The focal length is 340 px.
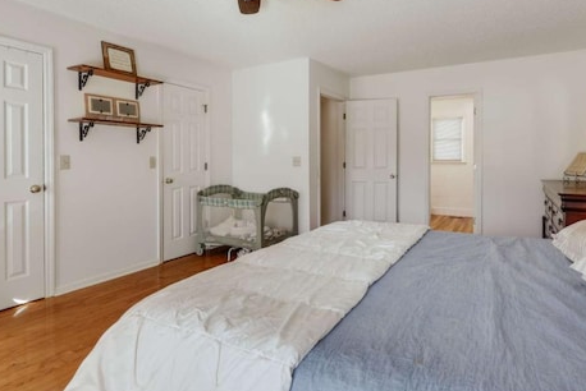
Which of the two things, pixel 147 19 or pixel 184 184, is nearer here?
pixel 147 19

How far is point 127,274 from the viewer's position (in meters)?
3.56

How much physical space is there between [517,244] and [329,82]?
10.3ft

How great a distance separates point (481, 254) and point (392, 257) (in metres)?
0.48

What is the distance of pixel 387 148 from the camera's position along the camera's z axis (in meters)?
4.46

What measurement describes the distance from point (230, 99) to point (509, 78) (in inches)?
136

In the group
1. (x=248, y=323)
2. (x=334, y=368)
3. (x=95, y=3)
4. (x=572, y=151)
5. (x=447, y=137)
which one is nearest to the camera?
(x=334, y=368)

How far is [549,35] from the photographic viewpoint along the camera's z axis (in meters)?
2.86

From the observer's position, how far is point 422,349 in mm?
899

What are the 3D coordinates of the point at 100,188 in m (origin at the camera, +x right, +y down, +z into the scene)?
(-1.73, -0.08, 3.34)

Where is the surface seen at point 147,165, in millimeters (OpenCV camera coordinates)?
(-1455, -325, 3663)

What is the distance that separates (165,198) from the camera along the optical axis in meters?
3.86

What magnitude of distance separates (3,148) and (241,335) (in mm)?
2751

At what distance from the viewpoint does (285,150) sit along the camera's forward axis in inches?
163

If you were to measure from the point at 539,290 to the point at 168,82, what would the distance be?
373 centimetres

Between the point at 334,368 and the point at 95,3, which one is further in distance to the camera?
the point at 95,3

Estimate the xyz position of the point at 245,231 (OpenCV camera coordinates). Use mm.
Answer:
(-496, 385, 3853)

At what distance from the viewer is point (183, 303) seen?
4.05 ft

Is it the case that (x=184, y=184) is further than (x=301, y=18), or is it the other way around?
(x=184, y=184)

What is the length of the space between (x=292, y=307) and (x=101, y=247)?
2.81 m

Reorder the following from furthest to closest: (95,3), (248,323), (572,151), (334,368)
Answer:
1. (572,151)
2. (95,3)
3. (248,323)
4. (334,368)

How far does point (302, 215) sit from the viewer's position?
4.10m

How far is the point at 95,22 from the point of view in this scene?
119 inches
